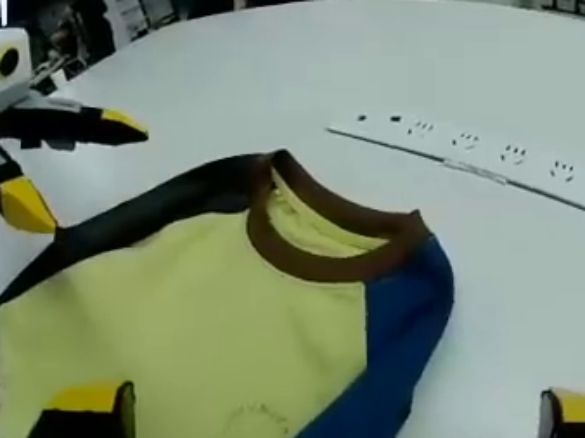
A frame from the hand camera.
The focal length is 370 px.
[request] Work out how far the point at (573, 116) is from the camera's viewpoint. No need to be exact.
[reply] Approximately 27 cm
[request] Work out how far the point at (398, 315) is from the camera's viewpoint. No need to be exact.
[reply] Approximately 17 cm
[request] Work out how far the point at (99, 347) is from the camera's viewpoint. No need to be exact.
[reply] Approximately 19 cm
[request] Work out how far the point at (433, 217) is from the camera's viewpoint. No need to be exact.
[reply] Approximately 23 cm
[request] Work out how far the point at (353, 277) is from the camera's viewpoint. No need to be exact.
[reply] Approximately 20 cm
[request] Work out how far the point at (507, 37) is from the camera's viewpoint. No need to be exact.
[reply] Approximately 45 cm
